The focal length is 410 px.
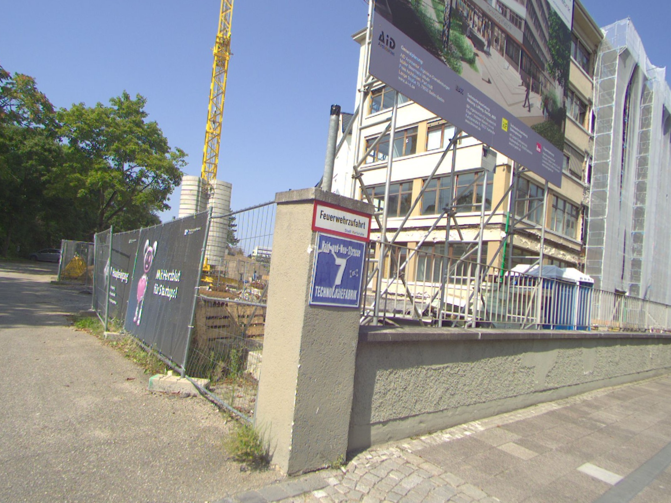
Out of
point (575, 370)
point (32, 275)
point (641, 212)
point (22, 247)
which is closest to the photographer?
point (575, 370)

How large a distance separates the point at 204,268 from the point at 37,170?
116 ft

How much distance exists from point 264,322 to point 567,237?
92.7ft

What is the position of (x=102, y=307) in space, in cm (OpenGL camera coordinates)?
(-480, -110, -837)

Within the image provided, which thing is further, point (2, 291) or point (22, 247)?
point (22, 247)

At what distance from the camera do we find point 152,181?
2680cm

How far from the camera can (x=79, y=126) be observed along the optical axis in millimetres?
23555

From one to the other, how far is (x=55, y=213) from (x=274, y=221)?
4096 cm

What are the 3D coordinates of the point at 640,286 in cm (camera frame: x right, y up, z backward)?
(2389, -265, -3305)

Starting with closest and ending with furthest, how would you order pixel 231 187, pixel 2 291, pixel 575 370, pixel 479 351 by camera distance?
pixel 479 351
pixel 575 370
pixel 2 291
pixel 231 187

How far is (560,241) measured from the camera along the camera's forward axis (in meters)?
28.6

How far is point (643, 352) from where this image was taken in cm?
912

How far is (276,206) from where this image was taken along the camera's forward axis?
3199mm

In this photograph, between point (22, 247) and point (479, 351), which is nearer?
point (479, 351)

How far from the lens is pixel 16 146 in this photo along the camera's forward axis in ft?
107

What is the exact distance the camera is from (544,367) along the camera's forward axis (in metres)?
5.76

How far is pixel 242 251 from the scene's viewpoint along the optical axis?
2353 inches

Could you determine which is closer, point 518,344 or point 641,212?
point 518,344

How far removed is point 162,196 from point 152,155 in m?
2.68

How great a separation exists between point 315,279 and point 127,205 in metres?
29.9

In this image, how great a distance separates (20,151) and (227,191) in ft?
61.8

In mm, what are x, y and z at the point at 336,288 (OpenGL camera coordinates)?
(6, -263, -3020)

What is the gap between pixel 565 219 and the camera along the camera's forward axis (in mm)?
29558
